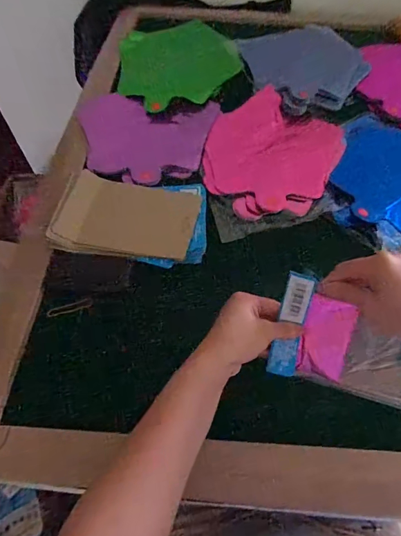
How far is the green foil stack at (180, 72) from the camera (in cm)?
72.7
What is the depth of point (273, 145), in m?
0.610
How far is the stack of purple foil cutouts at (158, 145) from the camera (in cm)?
63.0
